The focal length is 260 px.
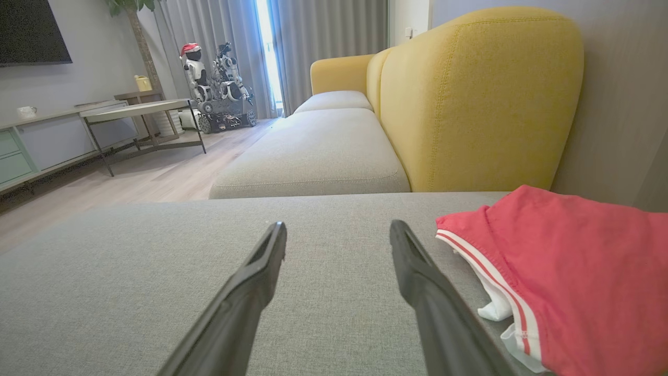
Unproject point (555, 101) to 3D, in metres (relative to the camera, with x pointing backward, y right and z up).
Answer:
(-0.492, 0.437, 0.212)

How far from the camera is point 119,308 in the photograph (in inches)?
10.82

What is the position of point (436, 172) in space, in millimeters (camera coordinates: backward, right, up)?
(-603, 238, 84)

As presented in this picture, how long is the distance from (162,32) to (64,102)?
172.2 cm

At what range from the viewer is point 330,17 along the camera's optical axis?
3.205 metres

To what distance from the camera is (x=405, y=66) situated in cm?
79.4

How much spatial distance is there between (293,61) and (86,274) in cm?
373.9

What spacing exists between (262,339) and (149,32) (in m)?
4.153

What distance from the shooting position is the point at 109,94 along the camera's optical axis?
249.0 cm

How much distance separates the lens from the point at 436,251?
0.310 meters

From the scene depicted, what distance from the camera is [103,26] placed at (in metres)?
2.424

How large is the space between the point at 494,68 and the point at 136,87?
3551 millimetres

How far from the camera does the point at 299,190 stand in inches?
26.59

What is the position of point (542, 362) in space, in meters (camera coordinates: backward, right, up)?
(-0.171, 0.144, -0.107)

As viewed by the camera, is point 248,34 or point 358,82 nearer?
point 358,82

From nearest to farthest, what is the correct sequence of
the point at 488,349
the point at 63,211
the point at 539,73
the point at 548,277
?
the point at 488,349 → the point at 548,277 → the point at 539,73 → the point at 63,211

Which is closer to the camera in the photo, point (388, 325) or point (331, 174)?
point (388, 325)

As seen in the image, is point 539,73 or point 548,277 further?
point 539,73

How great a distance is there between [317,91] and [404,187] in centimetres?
251.3

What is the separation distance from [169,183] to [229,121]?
177.1cm

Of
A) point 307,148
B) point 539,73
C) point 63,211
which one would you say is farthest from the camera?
point 63,211

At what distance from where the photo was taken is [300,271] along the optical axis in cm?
29.8

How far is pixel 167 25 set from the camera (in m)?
3.194
